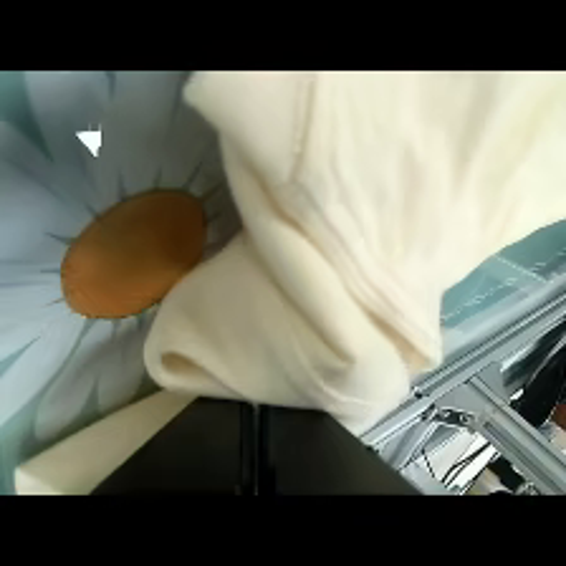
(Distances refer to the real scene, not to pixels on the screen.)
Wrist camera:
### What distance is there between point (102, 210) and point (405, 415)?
30.7 cm

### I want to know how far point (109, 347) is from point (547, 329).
43.3 cm

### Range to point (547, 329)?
49.5 cm

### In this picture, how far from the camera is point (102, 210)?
12.7 cm

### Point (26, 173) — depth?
11.2 cm

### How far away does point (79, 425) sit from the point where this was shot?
17.4 cm

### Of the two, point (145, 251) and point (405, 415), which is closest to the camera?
Point (145, 251)

